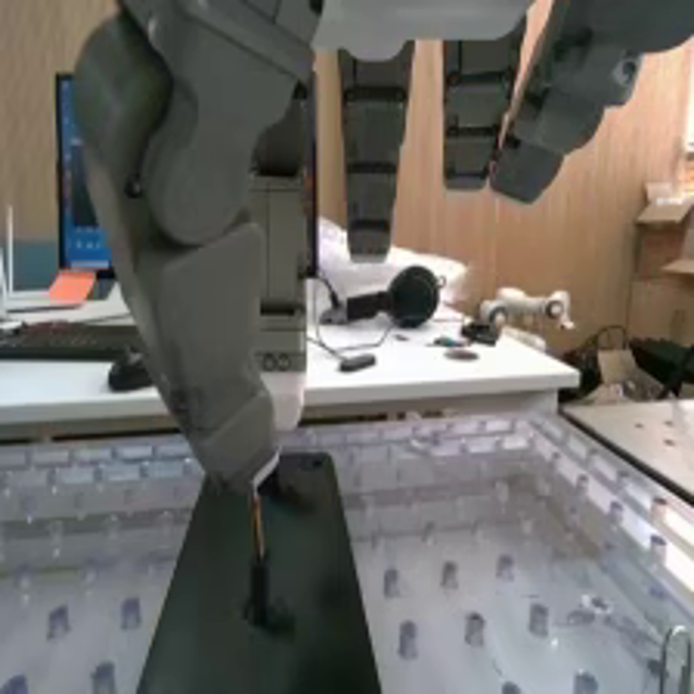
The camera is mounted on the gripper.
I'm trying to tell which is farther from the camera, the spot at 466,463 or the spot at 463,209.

spot at 463,209

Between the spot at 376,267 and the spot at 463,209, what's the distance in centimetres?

172.5

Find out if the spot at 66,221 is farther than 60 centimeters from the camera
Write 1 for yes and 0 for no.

1

